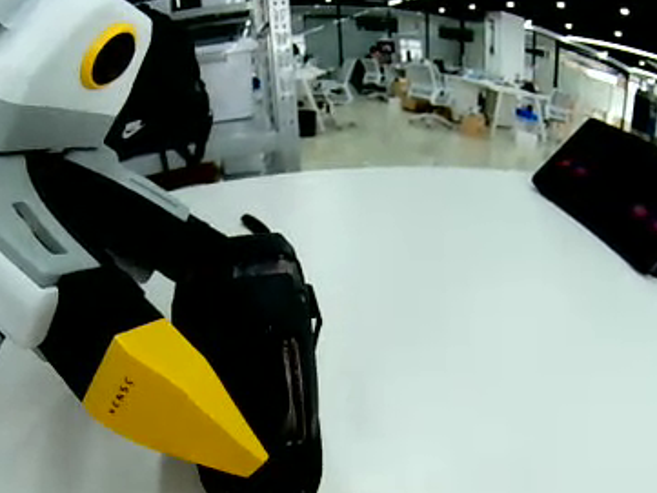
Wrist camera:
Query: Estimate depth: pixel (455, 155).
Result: 304.2 cm
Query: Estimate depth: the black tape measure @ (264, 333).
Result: 11.4 cm
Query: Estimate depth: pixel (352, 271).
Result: 27.3 cm
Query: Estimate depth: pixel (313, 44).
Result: 522.4 cm
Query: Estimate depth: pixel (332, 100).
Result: 479.2 cm
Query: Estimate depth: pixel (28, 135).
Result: 9.5 cm
